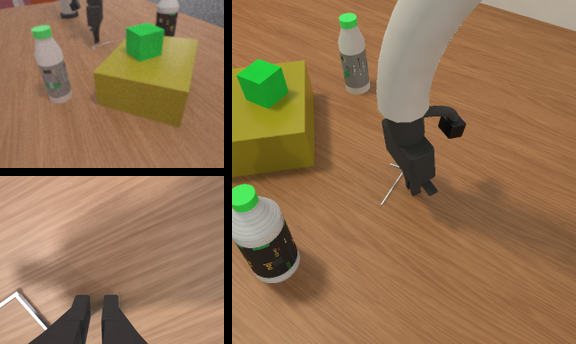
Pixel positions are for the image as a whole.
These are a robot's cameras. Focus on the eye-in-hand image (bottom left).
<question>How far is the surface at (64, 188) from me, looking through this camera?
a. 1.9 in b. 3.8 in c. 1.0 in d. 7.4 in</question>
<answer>b</answer>
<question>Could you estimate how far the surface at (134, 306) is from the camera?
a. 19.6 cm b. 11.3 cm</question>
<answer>b</answer>
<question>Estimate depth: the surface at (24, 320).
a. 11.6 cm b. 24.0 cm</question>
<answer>a</answer>
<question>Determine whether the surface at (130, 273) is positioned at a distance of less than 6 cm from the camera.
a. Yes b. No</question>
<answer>b</answer>
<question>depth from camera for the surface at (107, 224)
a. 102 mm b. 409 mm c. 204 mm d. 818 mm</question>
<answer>a</answer>
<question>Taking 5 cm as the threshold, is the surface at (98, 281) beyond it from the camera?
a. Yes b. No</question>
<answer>a</answer>
